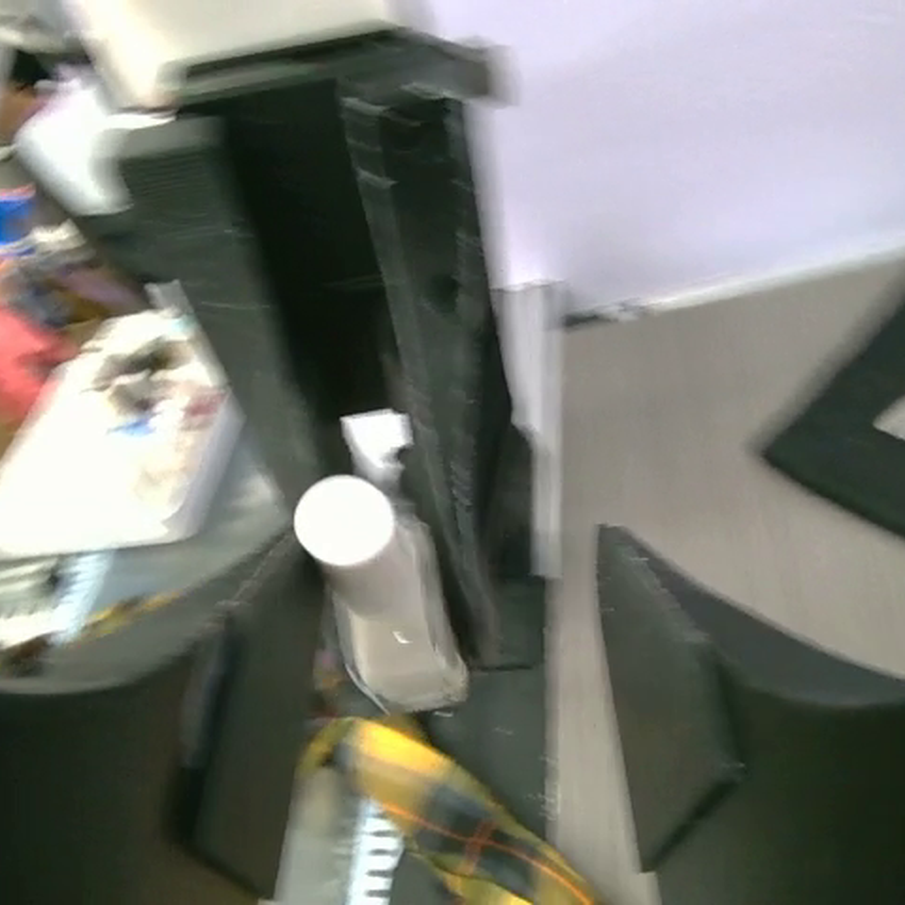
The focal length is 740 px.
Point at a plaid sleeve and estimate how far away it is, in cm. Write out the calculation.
Location: (487, 858)
Edges: (421, 858), (483, 787)
Apparent size = sqrt((483 - 421)^2 + (858 - 787)^2) = 94 px
Real size: about 5.1 cm
Distance = focal length * real size / apparent size = 740 * 5.1 / 94 = 40.1 cm
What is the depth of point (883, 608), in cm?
44.6
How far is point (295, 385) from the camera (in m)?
0.159
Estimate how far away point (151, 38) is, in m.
0.144
